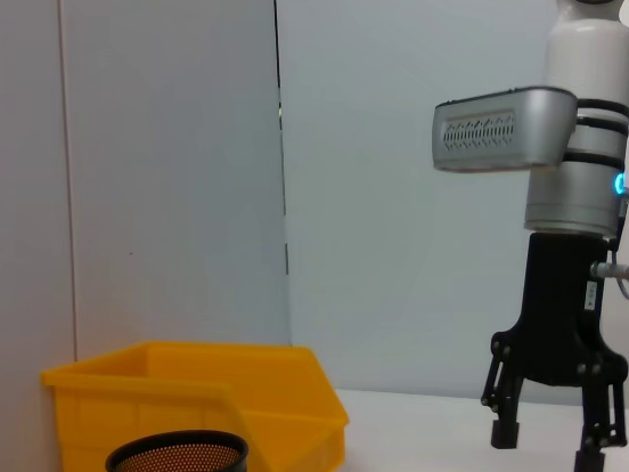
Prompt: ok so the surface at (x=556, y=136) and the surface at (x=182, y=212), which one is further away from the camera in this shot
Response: The surface at (x=182, y=212)

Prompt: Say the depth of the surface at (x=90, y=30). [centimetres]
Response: Around 63.3 centimetres

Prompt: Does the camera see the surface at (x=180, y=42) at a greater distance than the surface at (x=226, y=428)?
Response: Yes

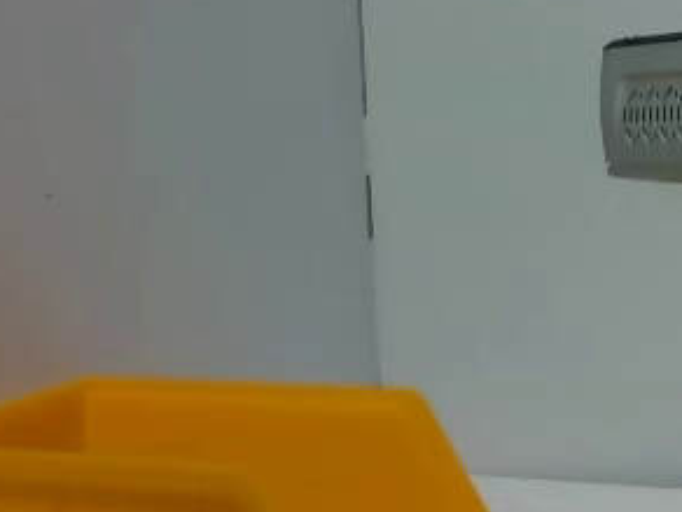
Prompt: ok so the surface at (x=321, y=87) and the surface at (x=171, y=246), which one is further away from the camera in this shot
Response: The surface at (x=321, y=87)

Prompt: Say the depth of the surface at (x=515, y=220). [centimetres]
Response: Around 93.4 centimetres

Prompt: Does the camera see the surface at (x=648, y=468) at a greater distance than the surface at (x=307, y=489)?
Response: Yes

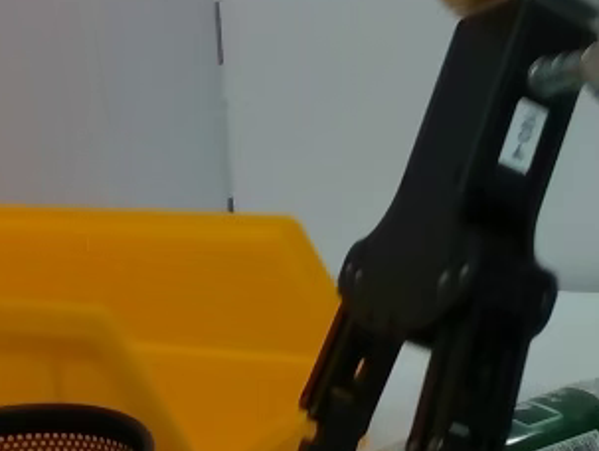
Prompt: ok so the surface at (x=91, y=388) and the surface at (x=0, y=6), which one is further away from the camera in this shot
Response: The surface at (x=0, y=6)

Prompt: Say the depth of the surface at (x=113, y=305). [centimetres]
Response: Around 55.1 centimetres

